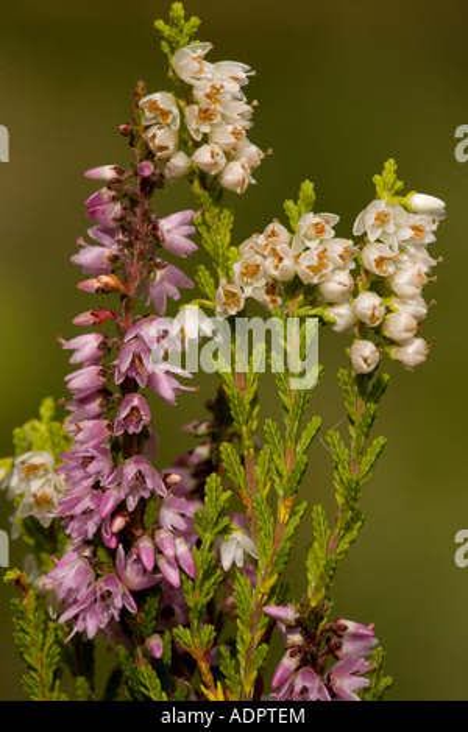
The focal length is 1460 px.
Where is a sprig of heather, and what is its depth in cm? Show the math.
Position in the image: (122, 405)
Endpoints: (108, 634), (141, 83)
Size in the image = sqrt((141 - 108)^2 + (634 - 83)^2) = 552 px
Actual size: about 5.8 cm
Depth = focal length * actual size / size in the image = 1460 * 5.8 / 552 = 15.3 cm
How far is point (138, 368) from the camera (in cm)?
15.0
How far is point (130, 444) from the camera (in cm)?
15.3
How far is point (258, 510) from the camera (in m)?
0.158
